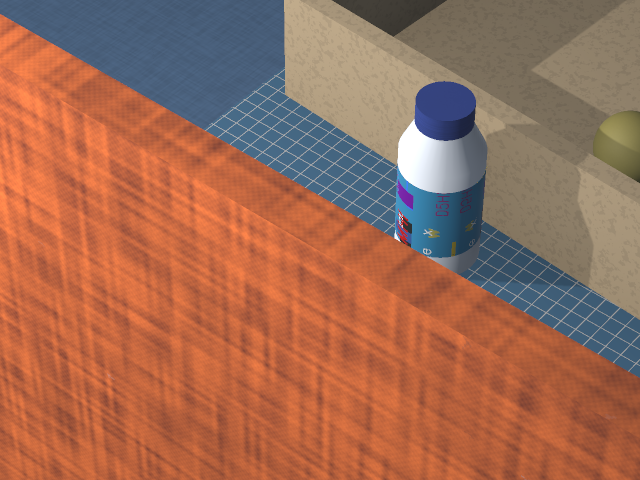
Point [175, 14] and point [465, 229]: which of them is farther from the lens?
point [175, 14]
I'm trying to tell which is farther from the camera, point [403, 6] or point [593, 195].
point [403, 6]
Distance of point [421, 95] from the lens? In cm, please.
101.0 centimeters
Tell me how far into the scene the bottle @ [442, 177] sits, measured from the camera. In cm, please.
101.4 centimeters
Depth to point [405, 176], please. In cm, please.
102.7 centimeters
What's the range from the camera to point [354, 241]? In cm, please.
66.0 centimeters
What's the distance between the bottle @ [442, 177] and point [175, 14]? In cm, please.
126.0 centimeters
